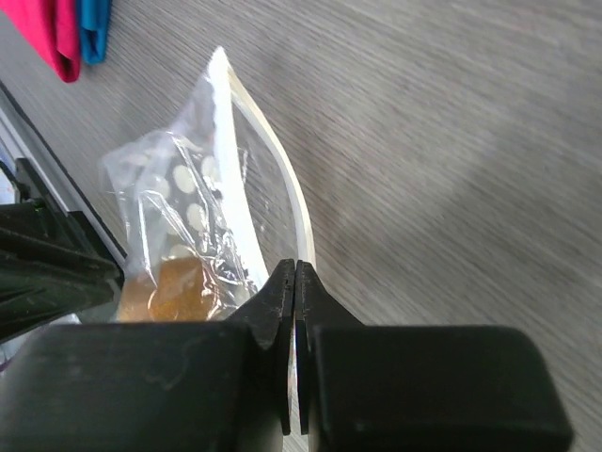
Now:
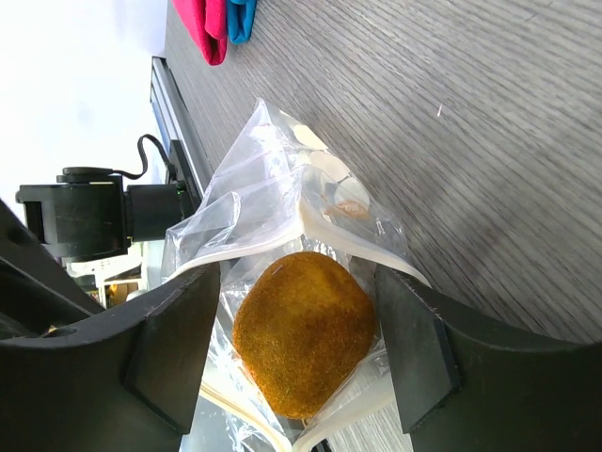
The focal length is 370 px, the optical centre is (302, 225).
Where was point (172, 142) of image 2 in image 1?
[18, 161]
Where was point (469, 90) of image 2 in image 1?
[276, 102]
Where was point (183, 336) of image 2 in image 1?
on the gripper
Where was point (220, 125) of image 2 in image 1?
[80, 139]
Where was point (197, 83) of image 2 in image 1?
[44, 99]
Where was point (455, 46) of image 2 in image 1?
[264, 75]
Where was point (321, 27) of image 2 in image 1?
[171, 56]
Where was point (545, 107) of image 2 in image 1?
[313, 111]
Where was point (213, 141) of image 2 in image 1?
[72, 155]
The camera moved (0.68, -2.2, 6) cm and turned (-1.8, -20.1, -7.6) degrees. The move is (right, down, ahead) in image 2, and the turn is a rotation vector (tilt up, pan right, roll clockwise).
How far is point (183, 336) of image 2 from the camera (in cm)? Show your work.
Same point in image 1: it moves with the camera, so can't triangulate
Depth by eye ≈ 10.8 cm
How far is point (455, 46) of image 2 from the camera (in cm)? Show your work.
Same point in image 1: (264, 75)
Lens distortion: small
Without the rotation = (264, 75) rotated by (1.8, 20.1, 7.6) degrees = (418, 60)
Disparity in x = 418 - 455 = -37 px
Pixels from centre = 418 - 302 = 116 px
Depth = (focal length · move right - pixels from centre · move ahead) / disparity = (370 · 0.68 - 116 · 6) / (-37) = (251.6 - 696) / (-37) = -444.4 / (-37) = 12.0 cm
